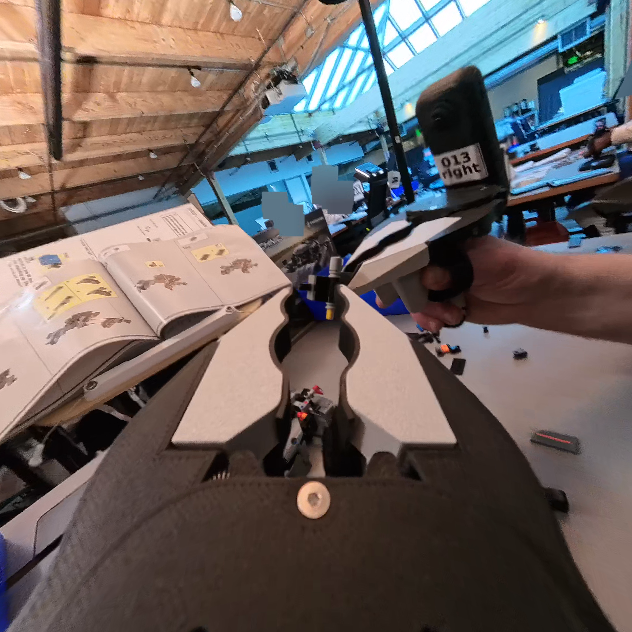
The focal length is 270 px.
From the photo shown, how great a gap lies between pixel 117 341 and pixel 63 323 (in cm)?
7.2

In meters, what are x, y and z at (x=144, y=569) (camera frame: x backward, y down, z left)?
(-0.041, 0.039, 0.027)

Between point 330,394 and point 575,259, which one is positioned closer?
point 575,259

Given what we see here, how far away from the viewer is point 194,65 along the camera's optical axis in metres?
3.801

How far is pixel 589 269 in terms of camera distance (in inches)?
8.68

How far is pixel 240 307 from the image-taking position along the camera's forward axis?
0.438 meters

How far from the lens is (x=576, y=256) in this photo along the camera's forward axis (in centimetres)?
22.9

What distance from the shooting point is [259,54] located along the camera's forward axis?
3879 millimetres

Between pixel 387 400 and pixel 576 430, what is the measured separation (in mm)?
289

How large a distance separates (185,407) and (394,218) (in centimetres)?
24.0

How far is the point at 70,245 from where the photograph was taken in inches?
17.71

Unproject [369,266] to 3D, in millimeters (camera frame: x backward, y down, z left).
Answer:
(-179, -33, -36)

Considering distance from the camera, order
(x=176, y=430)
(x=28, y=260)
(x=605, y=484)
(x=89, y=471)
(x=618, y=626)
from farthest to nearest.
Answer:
1. (x=89, y=471)
2. (x=28, y=260)
3. (x=605, y=484)
4. (x=618, y=626)
5. (x=176, y=430)

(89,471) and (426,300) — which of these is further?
(89,471)

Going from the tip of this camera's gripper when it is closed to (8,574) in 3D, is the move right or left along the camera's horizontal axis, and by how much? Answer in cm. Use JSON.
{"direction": "left", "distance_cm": 39.7}

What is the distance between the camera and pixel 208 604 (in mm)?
38

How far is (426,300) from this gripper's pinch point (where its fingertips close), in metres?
0.106

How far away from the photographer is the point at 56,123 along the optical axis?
122.89 inches

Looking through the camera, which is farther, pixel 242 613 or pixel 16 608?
pixel 16 608

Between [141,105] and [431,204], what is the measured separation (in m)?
5.479

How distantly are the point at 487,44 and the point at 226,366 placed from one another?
739.5 cm

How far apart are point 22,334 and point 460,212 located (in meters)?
0.491

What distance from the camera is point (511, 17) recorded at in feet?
13.983

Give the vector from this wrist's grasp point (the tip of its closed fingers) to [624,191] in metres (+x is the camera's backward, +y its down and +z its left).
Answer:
(-0.282, -0.189, -0.505)

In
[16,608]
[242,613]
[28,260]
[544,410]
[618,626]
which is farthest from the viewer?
[28,260]

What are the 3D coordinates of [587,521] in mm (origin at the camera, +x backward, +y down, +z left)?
(-189, 146, -193)

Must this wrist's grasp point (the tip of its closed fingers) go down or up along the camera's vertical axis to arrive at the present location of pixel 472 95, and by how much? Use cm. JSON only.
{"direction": "up", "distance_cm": 13.6}
